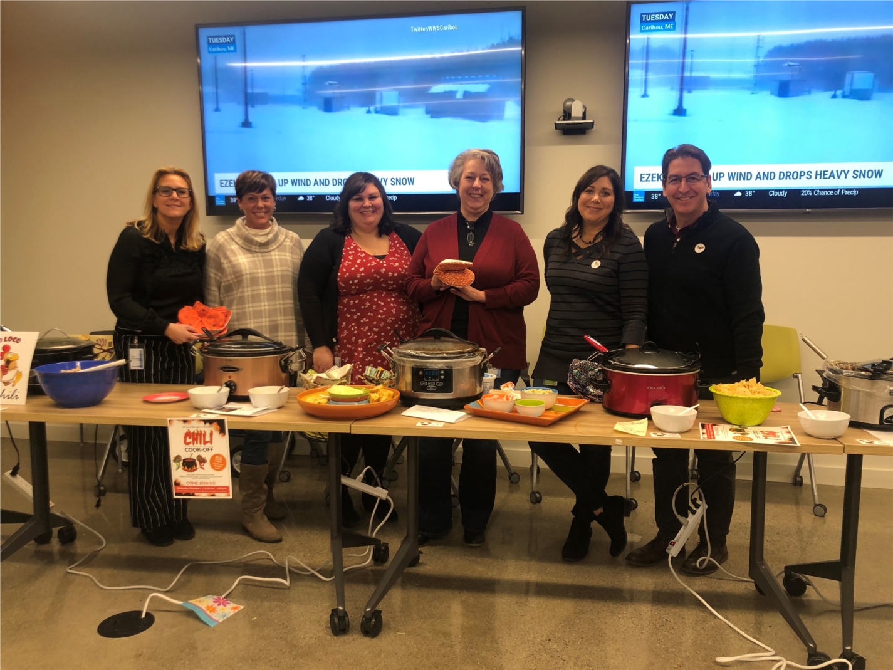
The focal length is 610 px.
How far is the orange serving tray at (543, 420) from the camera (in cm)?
194.0
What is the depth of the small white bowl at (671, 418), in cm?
178.8
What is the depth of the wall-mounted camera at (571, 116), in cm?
348.2
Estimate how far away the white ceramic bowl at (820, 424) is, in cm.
175.8
